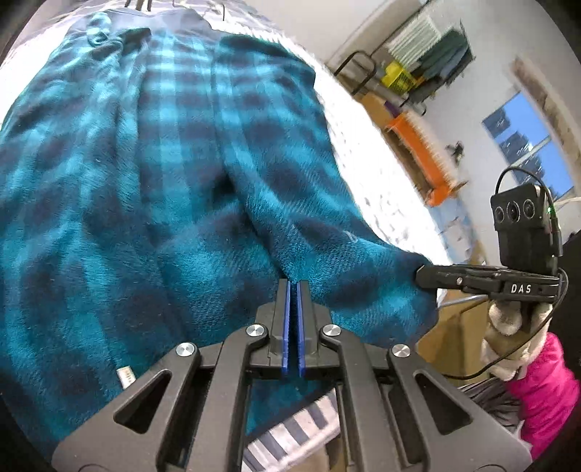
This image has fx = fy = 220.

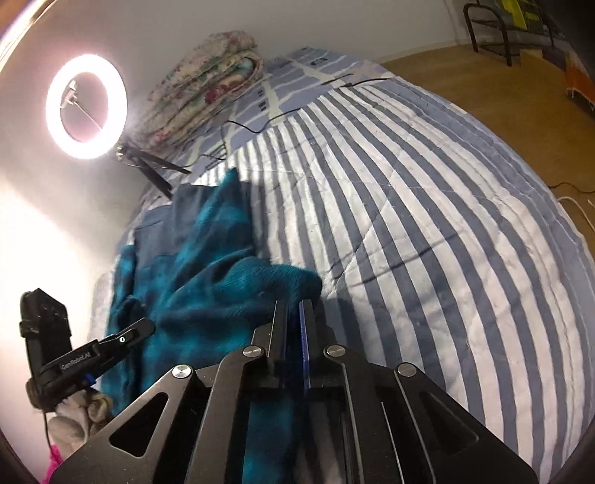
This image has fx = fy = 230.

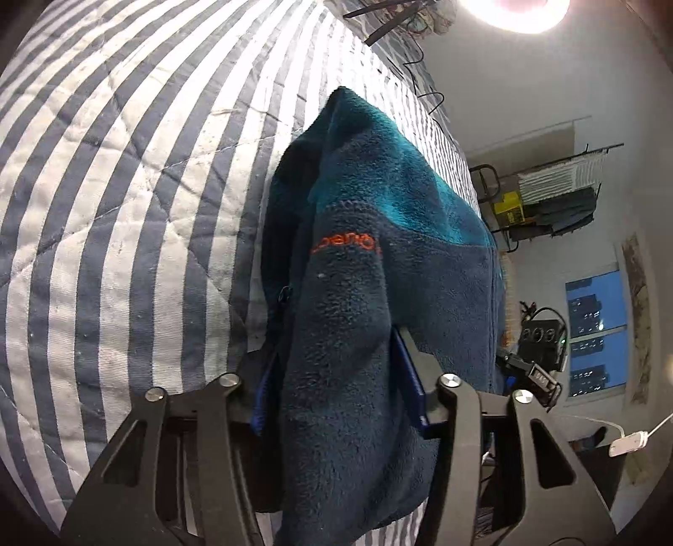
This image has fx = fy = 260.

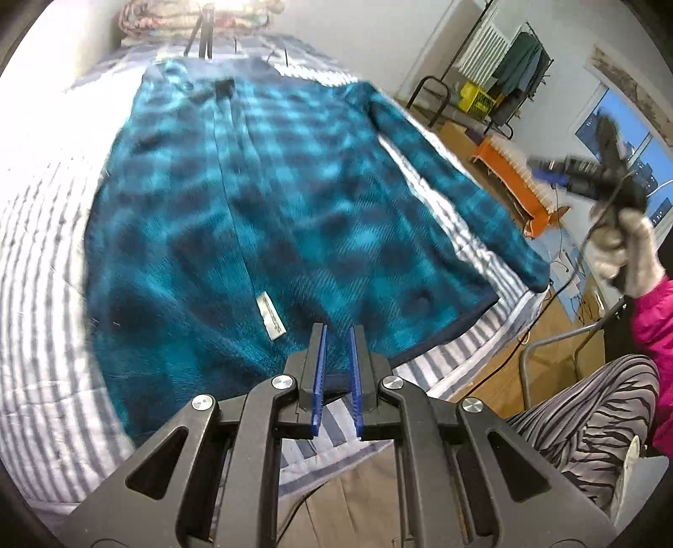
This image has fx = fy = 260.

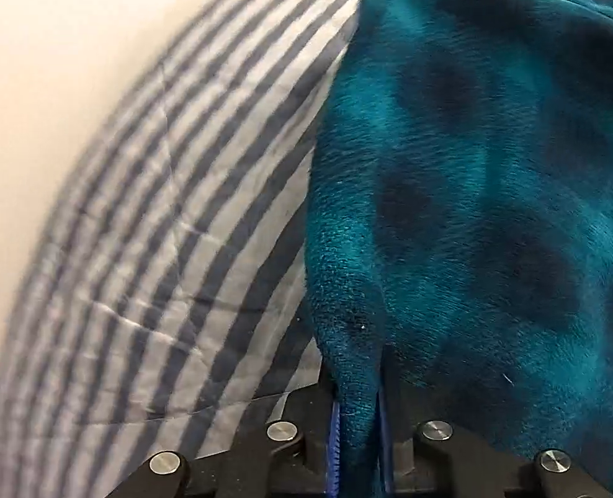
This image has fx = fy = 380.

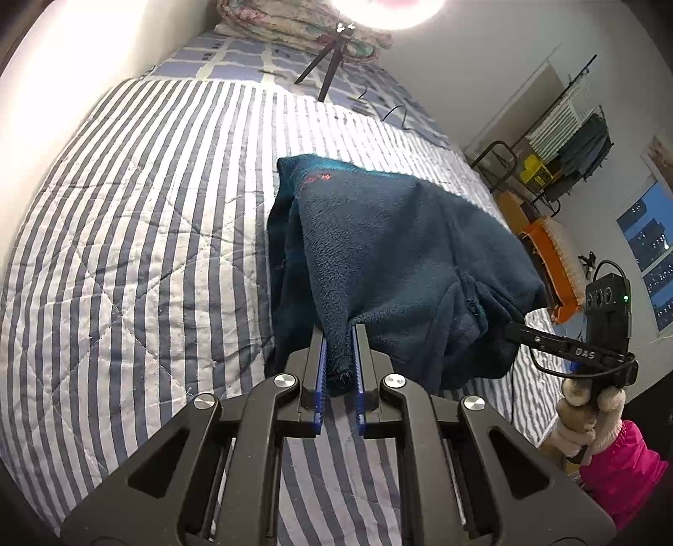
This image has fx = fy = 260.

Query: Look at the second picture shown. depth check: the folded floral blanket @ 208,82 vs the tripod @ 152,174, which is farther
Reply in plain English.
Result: Of the folded floral blanket @ 208,82 and the tripod @ 152,174, the one with the larger depth is the folded floral blanket.
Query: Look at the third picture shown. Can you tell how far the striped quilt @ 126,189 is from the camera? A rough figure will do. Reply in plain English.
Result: Seen from the camera, the striped quilt @ 126,189 lies at a depth of 85 millimeters.
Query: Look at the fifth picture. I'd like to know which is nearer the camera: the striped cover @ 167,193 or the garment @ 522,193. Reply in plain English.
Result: Measured from the camera, the closer of the striped cover @ 167,193 and the garment @ 522,193 is the garment.
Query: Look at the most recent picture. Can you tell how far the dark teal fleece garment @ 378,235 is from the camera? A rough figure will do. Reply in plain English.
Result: The z-distance from the camera to the dark teal fleece garment @ 378,235 is 143 millimeters.
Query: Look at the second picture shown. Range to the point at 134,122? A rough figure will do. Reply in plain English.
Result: The z-distance from the camera to the point at 134,122 is 748 millimeters.
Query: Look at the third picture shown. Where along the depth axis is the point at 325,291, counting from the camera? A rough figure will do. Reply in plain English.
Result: The camera sees the point at 325,291 at a depth of 87 millimeters.
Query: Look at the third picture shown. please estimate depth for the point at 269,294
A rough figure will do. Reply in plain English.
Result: Seen from the camera, the point at 269,294 lies at a depth of 137 millimeters.
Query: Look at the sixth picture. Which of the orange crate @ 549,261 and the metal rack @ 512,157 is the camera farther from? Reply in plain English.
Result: Of the two, the orange crate @ 549,261 and the metal rack @ 512,157, the farther is the metal rack.
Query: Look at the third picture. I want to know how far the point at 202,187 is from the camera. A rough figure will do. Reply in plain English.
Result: The camera is separated from the point at 202,187 by 118 millimeters.
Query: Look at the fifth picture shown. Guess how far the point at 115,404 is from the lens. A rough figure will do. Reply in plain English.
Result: The point at 115,404 has a depth from the camera of 208 millimeters.
